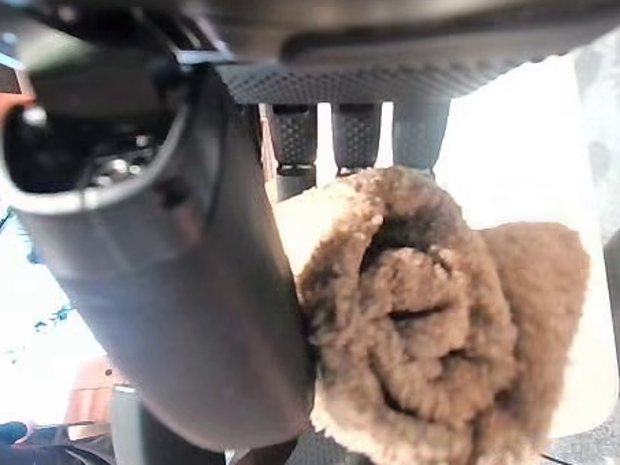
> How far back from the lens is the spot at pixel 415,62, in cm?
6.1 cm
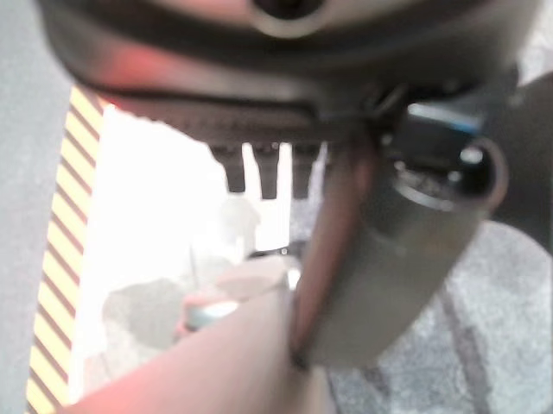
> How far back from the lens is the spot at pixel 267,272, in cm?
24.8 cm
